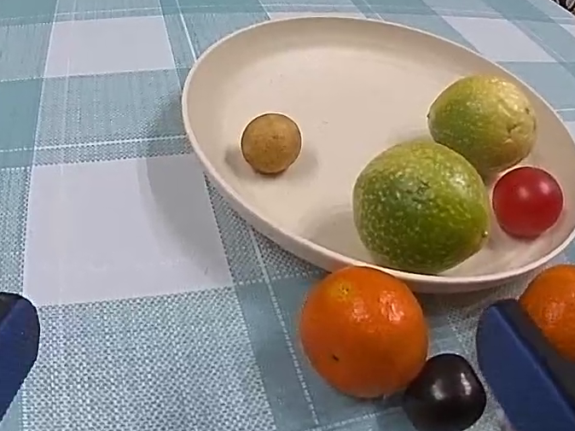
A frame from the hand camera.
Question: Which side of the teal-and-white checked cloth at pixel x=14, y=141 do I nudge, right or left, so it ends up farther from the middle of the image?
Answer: right

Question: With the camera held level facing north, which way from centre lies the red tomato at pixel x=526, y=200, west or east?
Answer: east

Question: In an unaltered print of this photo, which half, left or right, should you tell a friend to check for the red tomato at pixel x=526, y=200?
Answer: right

